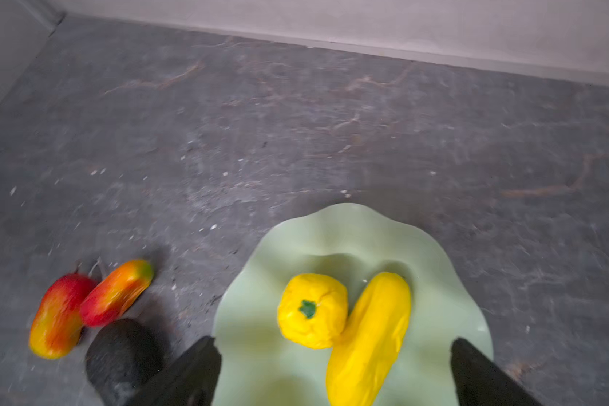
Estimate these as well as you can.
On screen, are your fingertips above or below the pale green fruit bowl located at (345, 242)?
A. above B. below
B
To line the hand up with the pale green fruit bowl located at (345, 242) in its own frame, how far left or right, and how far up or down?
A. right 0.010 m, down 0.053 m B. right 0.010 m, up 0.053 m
A
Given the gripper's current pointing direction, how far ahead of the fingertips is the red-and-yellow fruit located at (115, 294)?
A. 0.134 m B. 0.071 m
A
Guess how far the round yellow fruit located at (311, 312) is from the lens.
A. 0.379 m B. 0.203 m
B
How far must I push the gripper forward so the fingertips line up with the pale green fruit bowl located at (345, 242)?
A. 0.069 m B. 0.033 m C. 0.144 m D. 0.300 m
C
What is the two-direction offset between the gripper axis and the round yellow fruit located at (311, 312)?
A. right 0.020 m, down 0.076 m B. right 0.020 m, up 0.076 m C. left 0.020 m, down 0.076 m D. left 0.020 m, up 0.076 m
C
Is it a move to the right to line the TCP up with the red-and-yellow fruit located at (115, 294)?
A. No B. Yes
A
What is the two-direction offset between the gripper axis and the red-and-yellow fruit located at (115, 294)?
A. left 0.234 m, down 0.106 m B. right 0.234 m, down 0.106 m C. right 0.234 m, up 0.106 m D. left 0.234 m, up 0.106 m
A
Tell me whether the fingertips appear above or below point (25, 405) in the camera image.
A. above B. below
A
